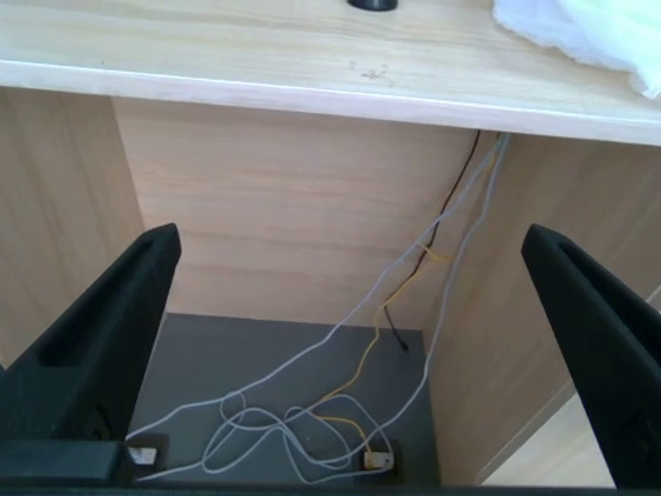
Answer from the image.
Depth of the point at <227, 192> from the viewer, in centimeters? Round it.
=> Estimated at 103 cm.
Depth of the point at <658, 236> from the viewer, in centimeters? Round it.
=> Estimated at 52 cm.
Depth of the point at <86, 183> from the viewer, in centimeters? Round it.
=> Estimated at 81 cm.
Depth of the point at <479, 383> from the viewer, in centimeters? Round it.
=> Estimated at 94 cm.
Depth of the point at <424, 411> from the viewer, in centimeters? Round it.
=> Estimated at 122 cm.
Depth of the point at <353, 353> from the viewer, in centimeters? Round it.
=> Estimated at 131 cm.
